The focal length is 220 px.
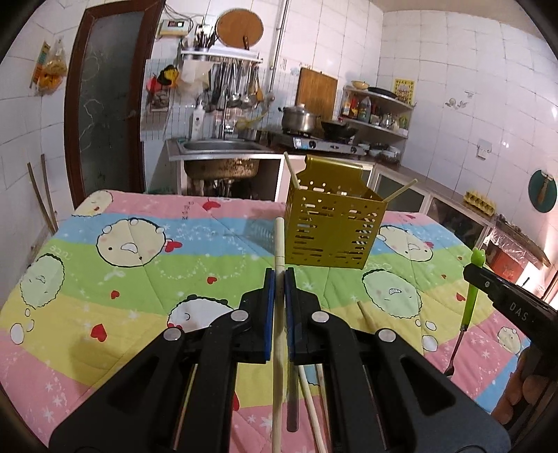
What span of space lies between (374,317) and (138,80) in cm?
168.5

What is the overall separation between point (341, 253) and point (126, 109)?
1.563m

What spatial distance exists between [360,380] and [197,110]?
1568mm

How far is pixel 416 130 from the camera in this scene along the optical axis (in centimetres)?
170.2

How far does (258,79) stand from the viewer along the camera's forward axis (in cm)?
136.9

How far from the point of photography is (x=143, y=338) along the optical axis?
7.08 inches

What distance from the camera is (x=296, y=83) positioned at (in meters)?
1.552

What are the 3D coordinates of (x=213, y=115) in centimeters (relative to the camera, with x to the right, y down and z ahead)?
(-46.2, -75.6, 135.0)

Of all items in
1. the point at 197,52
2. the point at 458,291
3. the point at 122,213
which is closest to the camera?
the point at 458,291

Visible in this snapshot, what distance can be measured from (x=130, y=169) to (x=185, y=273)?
1427 mm

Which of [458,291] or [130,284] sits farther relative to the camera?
[458,291]

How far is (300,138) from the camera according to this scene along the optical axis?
1.288 meters

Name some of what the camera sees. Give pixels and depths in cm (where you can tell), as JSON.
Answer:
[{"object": "quilt", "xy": [140, 272], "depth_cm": 26.3}, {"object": "dark utensil", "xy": [292, 401], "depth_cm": 15.5}, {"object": "pale wooden chopstick", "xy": [278, 244], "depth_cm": 14.5}, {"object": "yellow perforated utensil holder", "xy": [333, 227], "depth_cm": 32.4}, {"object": "fork", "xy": [471, 296]}]

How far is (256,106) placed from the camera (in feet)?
4.780

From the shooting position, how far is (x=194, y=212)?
43.5cm

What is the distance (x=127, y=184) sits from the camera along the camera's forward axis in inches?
50.97

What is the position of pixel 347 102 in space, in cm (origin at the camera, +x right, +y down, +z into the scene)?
(68.0, -118.9, 184.5)

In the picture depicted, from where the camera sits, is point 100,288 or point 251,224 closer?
point 100,288
